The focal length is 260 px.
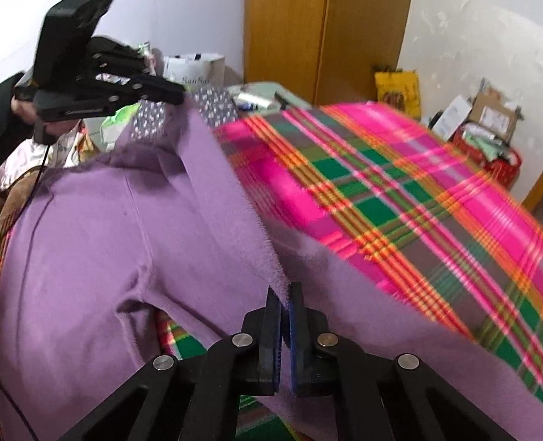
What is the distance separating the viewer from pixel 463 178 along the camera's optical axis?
302 mm

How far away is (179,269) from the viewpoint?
0.181 m

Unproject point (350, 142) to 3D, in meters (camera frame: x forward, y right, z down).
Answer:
(0.336, 0.110, -0.109)

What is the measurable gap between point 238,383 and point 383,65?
1.424 metres

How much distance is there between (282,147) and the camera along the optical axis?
0.318 metres

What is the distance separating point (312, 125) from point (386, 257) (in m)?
0.240

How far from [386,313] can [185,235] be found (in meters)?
0.166

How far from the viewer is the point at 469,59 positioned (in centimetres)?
71.0

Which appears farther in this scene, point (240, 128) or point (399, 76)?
point (399, 76)

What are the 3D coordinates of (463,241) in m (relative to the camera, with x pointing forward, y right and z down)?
(0.221, 0.208, 0.023)

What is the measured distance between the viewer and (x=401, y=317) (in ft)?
0.509

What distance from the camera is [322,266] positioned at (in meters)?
0.183

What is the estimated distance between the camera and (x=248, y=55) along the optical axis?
1.265 m

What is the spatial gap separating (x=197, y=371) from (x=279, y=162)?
25.7 cm

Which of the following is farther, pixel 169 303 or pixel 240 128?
pixel 240 128

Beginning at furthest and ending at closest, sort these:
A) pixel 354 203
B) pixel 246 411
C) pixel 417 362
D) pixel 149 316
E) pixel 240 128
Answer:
pixel 240 128, pixel 354 203, pixel 149 316, pixel 246 411, pixel 417 362

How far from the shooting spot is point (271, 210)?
243 millimetres

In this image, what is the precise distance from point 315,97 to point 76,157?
108.3 centimetres

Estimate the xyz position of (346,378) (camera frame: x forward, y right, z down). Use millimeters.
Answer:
(59, 20, 44)

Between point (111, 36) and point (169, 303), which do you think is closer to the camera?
point (169, 303)

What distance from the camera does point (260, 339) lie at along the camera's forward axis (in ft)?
0.270

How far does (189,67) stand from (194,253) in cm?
138.0

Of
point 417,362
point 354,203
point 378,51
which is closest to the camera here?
point 417,362
